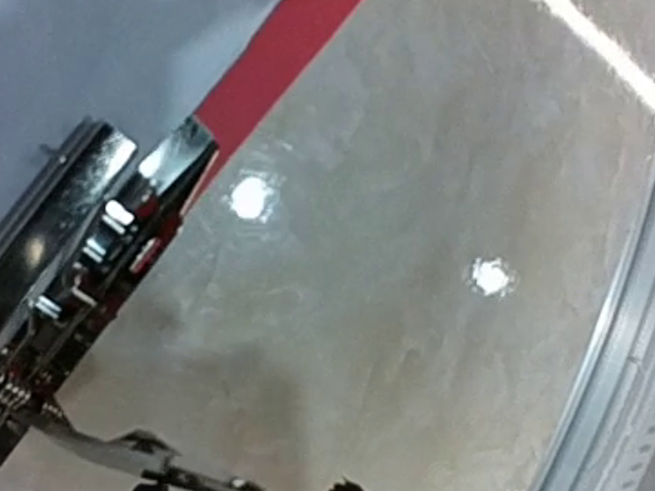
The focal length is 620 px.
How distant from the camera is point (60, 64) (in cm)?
10.0

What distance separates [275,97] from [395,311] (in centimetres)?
6.9

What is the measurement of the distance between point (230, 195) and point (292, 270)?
2.5 centimetres

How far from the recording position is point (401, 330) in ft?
0.56

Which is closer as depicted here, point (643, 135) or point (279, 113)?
point (279, 113)

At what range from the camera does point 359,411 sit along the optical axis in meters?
0.17

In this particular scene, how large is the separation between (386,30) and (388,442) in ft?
0.39

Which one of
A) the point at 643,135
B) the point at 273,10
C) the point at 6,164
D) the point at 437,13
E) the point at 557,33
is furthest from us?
the point at 643,135

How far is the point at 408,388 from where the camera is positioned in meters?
0.18

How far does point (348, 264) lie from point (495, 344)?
0.07 metres

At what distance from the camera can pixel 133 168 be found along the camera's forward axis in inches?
4.38

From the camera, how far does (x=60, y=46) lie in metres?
0.10

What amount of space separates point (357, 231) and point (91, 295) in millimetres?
69

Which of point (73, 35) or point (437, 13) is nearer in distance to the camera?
point (73, 35)

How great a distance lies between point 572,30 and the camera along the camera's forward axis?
18.5cm

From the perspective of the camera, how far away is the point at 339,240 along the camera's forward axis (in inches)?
6.00

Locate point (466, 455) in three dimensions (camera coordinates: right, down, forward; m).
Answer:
(0.050, 0.074, 0.207)

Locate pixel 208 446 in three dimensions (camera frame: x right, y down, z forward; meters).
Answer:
(-0.029, 0.050, 0.147)

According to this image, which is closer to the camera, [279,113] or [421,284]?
[279,113]

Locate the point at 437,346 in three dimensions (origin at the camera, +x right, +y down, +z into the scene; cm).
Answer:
(3.3, 3.0, 18.3)

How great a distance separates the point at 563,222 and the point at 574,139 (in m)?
0.03

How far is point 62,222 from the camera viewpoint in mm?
104

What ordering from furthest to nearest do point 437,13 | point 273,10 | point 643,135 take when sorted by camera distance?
point 643,135 → point 437,13 → point 273,10
